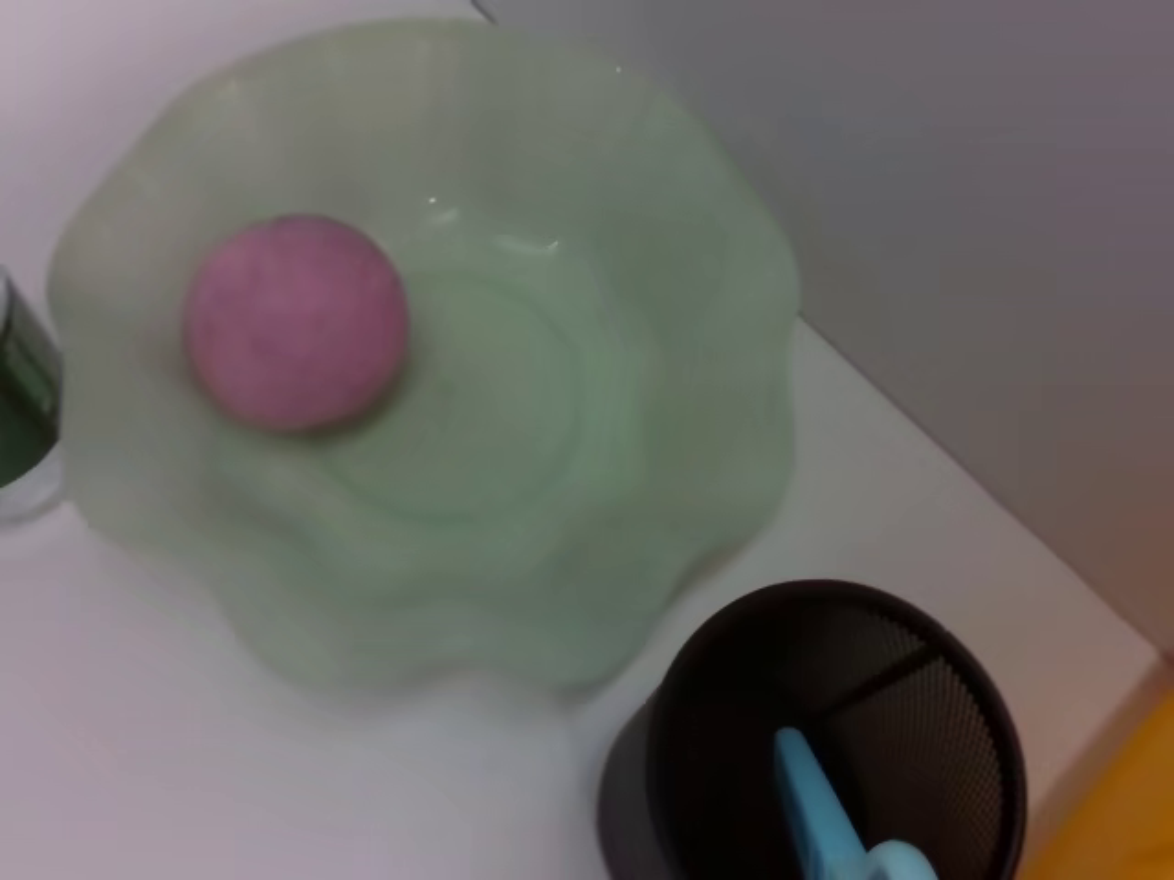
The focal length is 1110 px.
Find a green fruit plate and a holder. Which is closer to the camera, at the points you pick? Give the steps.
Green fruit plate: at (606, 330), depth: about 38.1 cm
Holder: at (828, 734), depth: about 30.5 cm
Compare the depths: 30.5 < 38.1
Closer to the camera: holder
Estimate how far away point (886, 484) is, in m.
0.377
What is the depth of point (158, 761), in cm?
31.8
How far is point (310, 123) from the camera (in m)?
0.361
